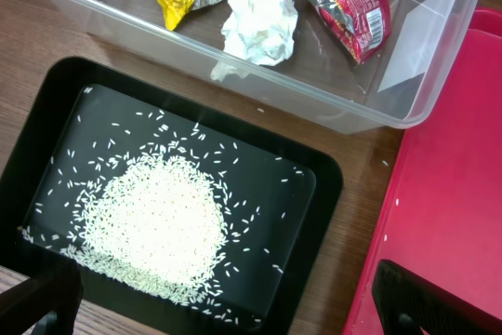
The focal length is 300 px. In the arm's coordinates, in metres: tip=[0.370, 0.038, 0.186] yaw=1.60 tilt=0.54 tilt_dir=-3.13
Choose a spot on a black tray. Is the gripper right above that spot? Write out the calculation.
Black tray: pixel (261, 296)
Spot straight below the gripper: (225, 221)
Gap right in the picture ≈ 0.035 m
Gap up in the picture ≈ -0.070 m
Picture right, in the arm's axes = (cos(yaw), sin(yaw)) = (cos(1.60), sin(1.60)) = (-0.029, 1.000)
Picture up, in the arm's axes = (-sin(yaw), cos(yaw)) = (-1.000, -0.029)
Move = gap right × picture right + gap up × picture up = 0.035 × (-0.029, 1.000) + (-0.070) × (-1.000, -0.029) = (0.069, 0.037) m
New position = tip + move = (0.370, 0.038) + (0.069, 0.037) = (0.439, 0.075) m
Length of the move = √(0.069² + 0.037²) = 0.078 m
Lined up (within 0.02 m)? 0.078 ≥ 0.02, so no
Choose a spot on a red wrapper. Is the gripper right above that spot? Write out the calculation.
Red wrapper: pixel (356, 19)
Spot straight below the gripper: (225, 221)
Gap right in the picture ≈ 0.107 m
Gap up in the picture ≈ 0.174 m
Picture right, in the arm's axes = (cos(yaw), sin(yaw)) = (cos(1.60), sin(1.60)) = (-0.029, 1.000)
Picture up, in the arm's axes = (-sin(yaw), cos(yaw)) = (-1.000, -0.029)
Move = gap right × picture right + gap up × picture up = 0.107 × (-0.029, 1.000) + 0.174 × (-1.000, -0.029) = (-0.177, 0.102) m
New position = tip + move = (0.370, 0.038) + (-0.177, 0.102) = (0.193, 0.140) m
Length of the move = √((-0.177)² + 0.102²) = 0.204 m
Lined up (within 0.02 m)? 0.204 ≥ 0.02, so no
